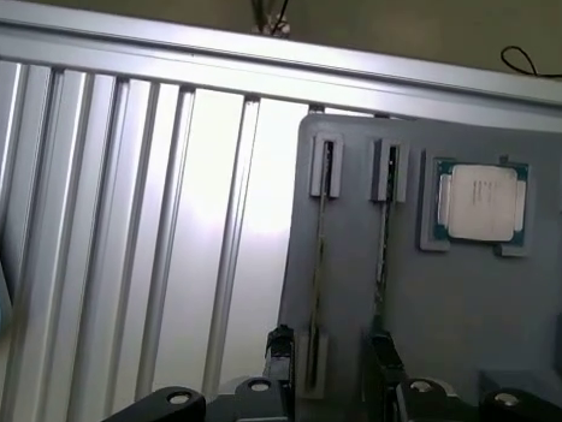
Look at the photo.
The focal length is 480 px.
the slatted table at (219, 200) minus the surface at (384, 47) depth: -0.821 meters
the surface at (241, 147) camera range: 0.286 meters
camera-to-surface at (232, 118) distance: 0.285 meters
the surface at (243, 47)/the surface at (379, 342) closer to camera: The surface at (379, 342)
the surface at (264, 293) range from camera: 0.283 meters
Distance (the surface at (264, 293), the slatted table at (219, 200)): 0.062 meters
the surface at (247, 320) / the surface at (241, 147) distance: 0.104 meters
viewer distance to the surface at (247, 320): 0.283 meters
